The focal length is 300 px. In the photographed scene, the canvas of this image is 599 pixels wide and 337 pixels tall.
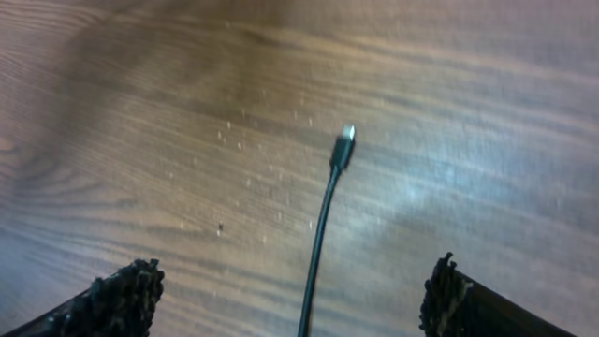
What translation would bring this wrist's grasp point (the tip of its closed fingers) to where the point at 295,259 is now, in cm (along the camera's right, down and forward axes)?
(-0.1, 2.5, 10.2)

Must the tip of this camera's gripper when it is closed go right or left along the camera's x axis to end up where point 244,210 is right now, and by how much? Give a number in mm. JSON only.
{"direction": "left", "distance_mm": 37}

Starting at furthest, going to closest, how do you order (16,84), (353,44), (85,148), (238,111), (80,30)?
(16,84), (80,30), (85,148), (238,111), (353,44)

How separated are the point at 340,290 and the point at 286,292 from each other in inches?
1.37

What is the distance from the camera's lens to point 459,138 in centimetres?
17.8

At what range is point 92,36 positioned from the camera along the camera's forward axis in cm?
31.3

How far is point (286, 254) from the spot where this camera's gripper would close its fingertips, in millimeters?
107

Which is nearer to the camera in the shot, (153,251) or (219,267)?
(219,267)

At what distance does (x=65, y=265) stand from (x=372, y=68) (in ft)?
0.99

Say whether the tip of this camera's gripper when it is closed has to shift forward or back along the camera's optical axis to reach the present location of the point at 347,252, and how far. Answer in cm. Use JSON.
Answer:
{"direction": "forward", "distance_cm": 9.2}

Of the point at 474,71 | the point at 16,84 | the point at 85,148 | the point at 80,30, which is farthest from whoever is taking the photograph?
the point at 16,84

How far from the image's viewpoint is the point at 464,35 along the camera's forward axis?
0.19 m

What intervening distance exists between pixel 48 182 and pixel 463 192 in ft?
1.18

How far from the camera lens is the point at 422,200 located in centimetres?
17.8

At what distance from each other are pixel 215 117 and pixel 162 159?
0.06 metres

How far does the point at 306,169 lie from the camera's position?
0.21 m

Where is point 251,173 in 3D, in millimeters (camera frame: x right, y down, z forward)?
(-33, 5, 219)

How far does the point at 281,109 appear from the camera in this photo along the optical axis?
221 mm

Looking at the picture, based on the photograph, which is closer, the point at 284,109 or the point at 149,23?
the point at 284,109

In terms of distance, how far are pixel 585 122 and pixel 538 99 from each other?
2.4cm

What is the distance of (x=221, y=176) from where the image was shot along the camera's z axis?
0.746ft

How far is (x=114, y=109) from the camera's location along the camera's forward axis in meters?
0.28

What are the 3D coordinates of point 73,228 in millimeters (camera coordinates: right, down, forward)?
(-200, 55, 269)

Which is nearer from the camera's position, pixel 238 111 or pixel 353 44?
pixel 353 44

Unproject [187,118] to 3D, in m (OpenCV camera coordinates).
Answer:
(-0.090, -0.040, 0.249)

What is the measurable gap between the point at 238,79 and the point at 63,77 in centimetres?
21.5

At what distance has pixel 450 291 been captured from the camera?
8.2 centimetres
